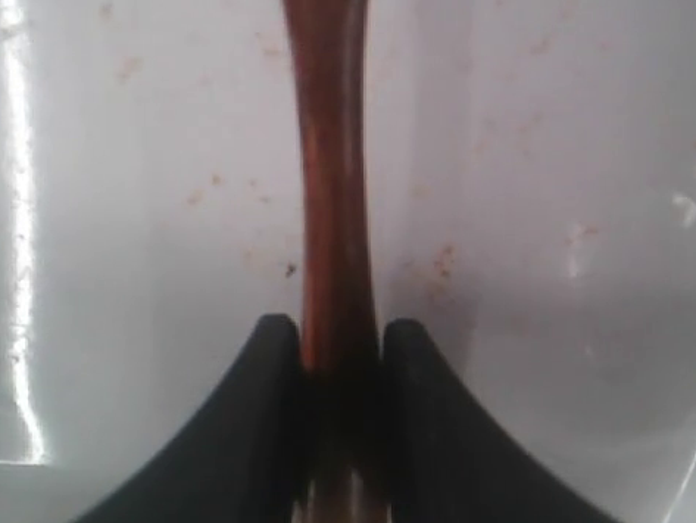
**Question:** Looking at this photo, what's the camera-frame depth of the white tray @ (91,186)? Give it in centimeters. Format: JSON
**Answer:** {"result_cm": 13.3}

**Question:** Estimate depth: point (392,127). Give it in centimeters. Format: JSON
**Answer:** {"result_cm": 13.0}

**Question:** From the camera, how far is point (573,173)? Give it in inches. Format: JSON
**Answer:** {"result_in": 5.3}

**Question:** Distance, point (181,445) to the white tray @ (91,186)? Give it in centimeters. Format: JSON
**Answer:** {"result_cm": 6.8}

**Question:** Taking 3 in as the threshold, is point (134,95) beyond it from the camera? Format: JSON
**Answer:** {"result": true}

